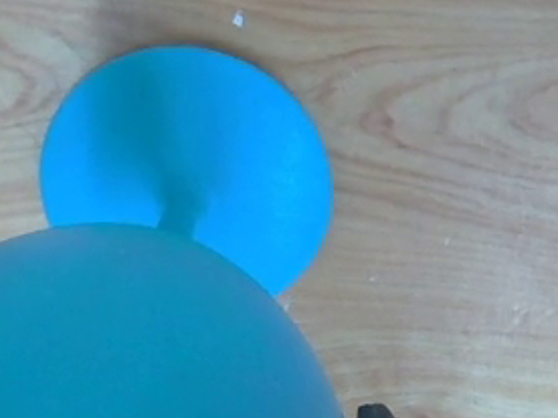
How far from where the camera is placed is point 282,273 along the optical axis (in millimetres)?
237

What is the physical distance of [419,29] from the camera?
8.72 inches

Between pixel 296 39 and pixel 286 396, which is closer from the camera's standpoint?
pixel 286 396

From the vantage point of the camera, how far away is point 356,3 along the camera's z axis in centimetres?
21.9

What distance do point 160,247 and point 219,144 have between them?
0.344ft

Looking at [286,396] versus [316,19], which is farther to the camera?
[316,19]

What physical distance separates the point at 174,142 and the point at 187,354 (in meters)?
0.135

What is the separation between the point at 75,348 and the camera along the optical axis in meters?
0.091

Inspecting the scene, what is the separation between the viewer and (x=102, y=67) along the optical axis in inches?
8.76

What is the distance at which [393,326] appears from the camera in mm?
247

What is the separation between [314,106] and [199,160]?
0.033 metres

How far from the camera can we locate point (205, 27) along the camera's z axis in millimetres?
221

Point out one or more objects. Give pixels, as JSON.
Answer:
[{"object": "blue wine glass", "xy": [67, 360]}]

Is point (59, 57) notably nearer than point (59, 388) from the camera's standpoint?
No

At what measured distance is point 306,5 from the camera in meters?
0.220

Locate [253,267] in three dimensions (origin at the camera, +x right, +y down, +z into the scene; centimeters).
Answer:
(-0.6, 1.6, 23.6)

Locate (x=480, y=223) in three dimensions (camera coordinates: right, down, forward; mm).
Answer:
(55, 4, 237)

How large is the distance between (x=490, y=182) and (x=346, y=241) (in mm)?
42
